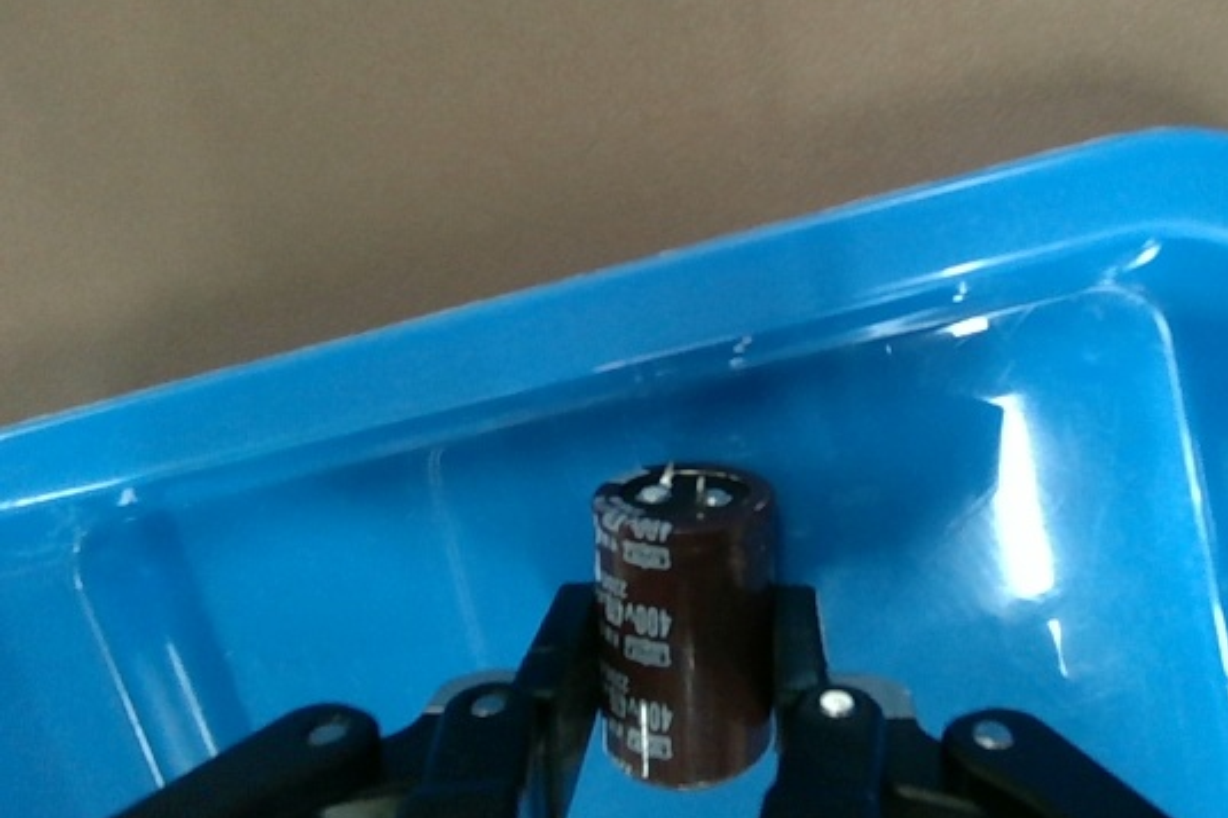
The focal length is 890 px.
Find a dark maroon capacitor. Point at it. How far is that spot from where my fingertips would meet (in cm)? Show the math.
Where the fingertips would meet: pixel (684, 668), depth ~ 16.4 cm
Dark maroon capacitor: pixel (683, 530), depth ~ 13.3 cm
Ahead = object depth - fingertip depth = 13.3 - 16.4 = -3.1 cm
Right of the fingertips ~ 0.2 cm
Down from the fingertips ~ -3.3 cm
Straight-line distance = sqrt(ahead**2 + right**2 + down**2) = sqrt((-3.1)**2 + 0.2**2 + (-3.3)**2) = 4.5 cm
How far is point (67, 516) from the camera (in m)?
0.15
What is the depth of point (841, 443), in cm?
15.7
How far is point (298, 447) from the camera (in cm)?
13.6
